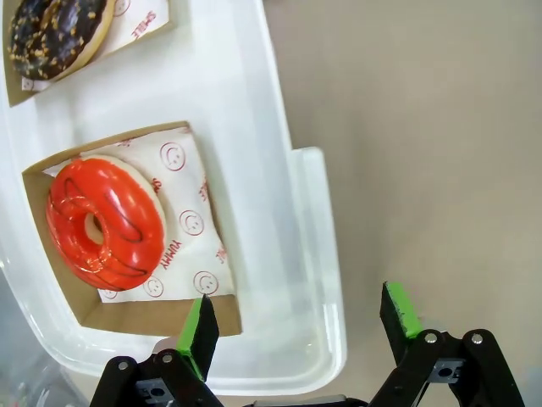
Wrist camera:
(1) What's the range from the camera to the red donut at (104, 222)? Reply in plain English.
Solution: It's roughly 161 mm from the lens.
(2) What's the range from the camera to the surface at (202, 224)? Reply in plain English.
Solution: It's roughly 193 mm from the lens.
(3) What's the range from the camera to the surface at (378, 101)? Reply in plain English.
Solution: It's roughly 165 mm from the lens.
